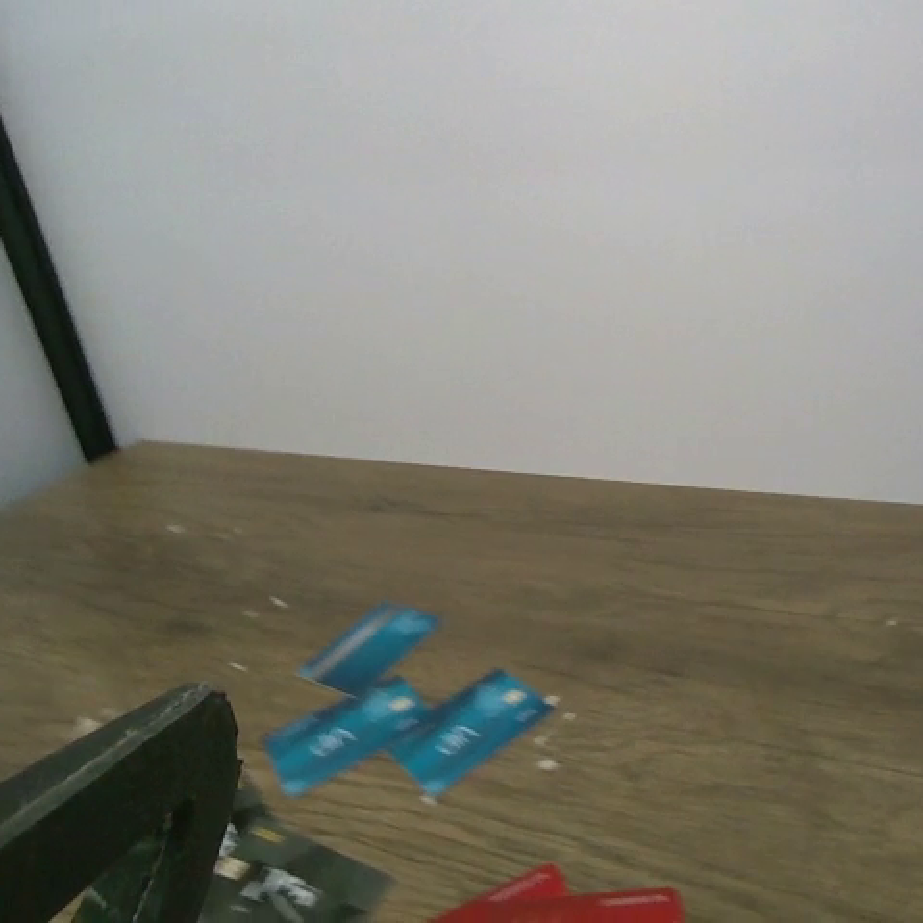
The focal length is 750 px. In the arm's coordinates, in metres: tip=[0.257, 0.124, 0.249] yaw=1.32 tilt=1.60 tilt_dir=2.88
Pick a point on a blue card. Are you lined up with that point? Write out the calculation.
Blue card: pixel (391, 629)
Going straight down, the gripper lands: below the picture
Offset right in the picture ≈ -0.144 m
Offset up in the picture ≈ 0.348 m
Picture right, in the arm's axes = (cos(yaw), sin(yaw)) = (cos(1.32), sin(1.32)) = (0.248, 0.969)
Picture up, in the arm's axes = (-sin(yaw), cos(yaw)) = (-0.969, 0.248)
Move = offset right · picture right + offset up · picture up = -0.144 · (0.248, 0.969) + 0.348 · (-0.969, 0.248) = (-0.373, -0.053) m
New position = tip + move = (0.257, 0.124) + (-0.373, -0.053) = (-0.116, 0.071) m
Distance to move = √((-0.373)² + (-0.053)²) = 0.377 m
Lined up (within 0.02 m)? 0.377 ≥ 0.02, so no
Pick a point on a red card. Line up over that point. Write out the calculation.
Red card: pixel (541, 883)
Going straight down, the gripper lands: below the picture
Offset right in the picture ≈ -0.033 m
Offset up in the picture ≈ 0.157 m
Picture right, in the arm's axes = (cos(yaw), sin(yaw)) = (cos(1.32), sin(1.32)) = (0.248, 0.969)
Picture up, in the arm's axes = (-sin(yaw), cos(yaw)) = (-0.969, 0.248)
Move = offset right · picture right + offset up · picture up = -0.033 · (0.248, 0.969) + 0.157 · (-0.969, 0.248) = (-0.160, 0.007) m
New position = tip + move = (0.257, 0.124) + (-0.160, 0.007) = (0.097, 0.131) m
Distance to move = √((-0.160)² + 0.007²) = 0.160 m
Lined up to begin with (within 0.02 m)? 0.160 ≥ 0.02, so no
